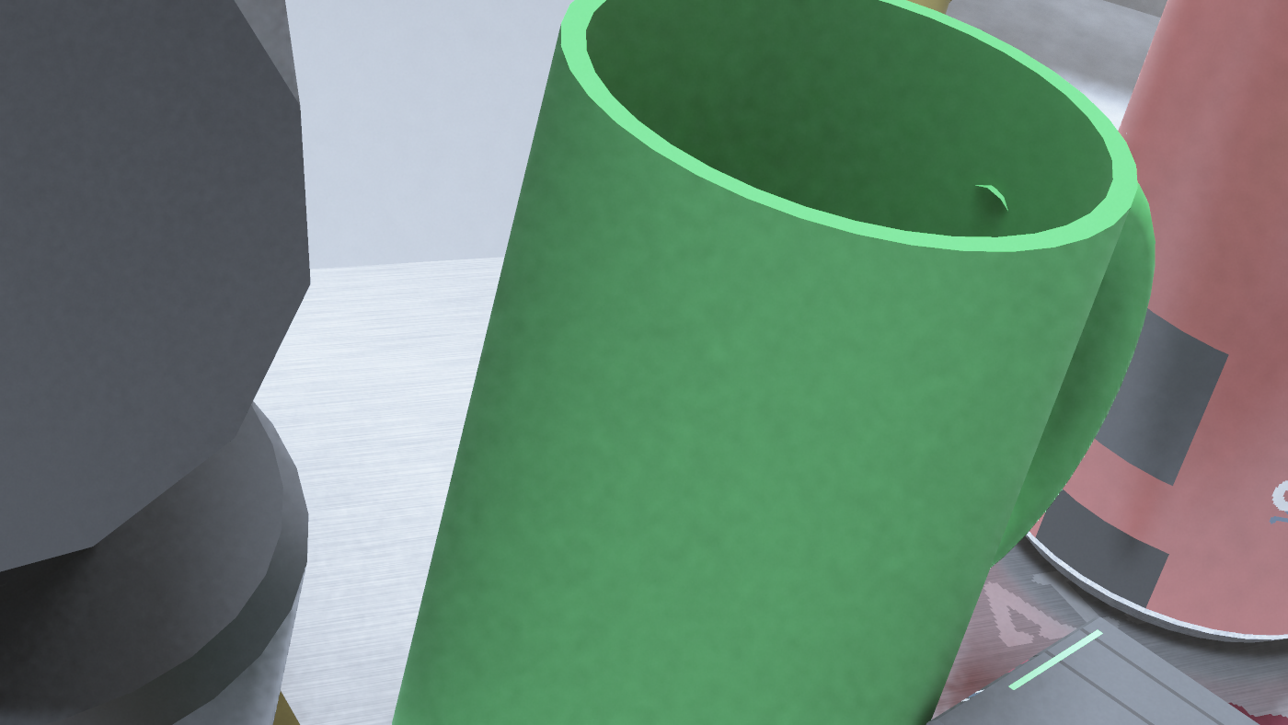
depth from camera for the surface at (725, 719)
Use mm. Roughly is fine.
approx. 295 mm
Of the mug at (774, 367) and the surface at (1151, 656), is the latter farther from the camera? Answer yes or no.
yes
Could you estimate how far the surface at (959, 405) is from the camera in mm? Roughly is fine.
approx. 276 mm
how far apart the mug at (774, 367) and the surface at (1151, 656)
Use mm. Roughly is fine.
approx. 92 mm
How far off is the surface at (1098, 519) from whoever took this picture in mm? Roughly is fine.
approx. 402 mm
